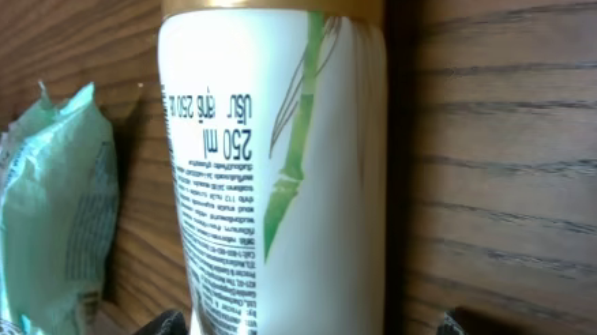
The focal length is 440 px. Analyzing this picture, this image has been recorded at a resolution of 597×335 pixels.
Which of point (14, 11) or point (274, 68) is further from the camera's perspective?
point (14, 11)

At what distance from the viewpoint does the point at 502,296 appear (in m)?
0.089

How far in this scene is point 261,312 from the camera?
0.084m

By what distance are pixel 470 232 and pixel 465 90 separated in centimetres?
3.1

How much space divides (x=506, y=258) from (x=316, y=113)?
0.162 ft

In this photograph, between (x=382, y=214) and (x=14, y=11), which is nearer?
(x=382, y=214)

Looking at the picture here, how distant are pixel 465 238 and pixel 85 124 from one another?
0.139 metres

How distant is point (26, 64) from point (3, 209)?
0.525 ft

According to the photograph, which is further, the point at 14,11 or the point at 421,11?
the point at 14,11

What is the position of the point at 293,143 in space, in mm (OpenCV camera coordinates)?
(-1, -4, 79)

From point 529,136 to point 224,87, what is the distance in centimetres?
6.0

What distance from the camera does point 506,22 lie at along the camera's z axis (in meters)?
0.089

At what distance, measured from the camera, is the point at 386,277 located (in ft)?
0.354

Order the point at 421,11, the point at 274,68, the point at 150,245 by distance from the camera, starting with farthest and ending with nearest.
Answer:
the point at 150,245 → the point at 421,11 → the point at 274,68

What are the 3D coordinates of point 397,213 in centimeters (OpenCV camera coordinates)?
(2.4, 1.1, 10.6)

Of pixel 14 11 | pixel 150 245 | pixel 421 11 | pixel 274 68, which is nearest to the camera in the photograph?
pixel 274 68

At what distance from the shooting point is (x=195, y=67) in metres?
0.079

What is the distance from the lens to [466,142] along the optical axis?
0.094 meters

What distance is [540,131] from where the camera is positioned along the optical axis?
0.085 m

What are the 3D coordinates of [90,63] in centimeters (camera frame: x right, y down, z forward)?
(-10.2, -5.1, 22.0)

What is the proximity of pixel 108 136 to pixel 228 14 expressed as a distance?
12.1 centimetres

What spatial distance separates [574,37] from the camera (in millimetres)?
81

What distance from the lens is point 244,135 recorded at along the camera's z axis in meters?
0.078
